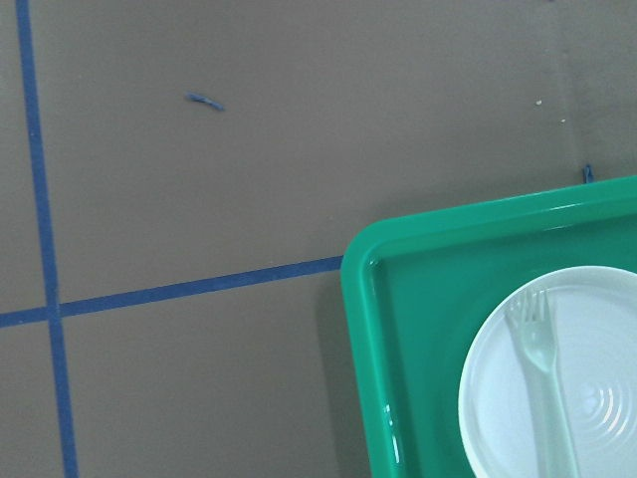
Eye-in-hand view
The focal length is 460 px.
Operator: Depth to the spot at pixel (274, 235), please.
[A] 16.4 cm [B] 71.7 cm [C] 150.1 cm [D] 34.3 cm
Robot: D
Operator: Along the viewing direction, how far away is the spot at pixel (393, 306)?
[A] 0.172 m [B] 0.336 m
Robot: B
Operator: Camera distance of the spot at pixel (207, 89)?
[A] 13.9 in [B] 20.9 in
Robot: A
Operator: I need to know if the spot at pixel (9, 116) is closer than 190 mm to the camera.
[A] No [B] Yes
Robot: A
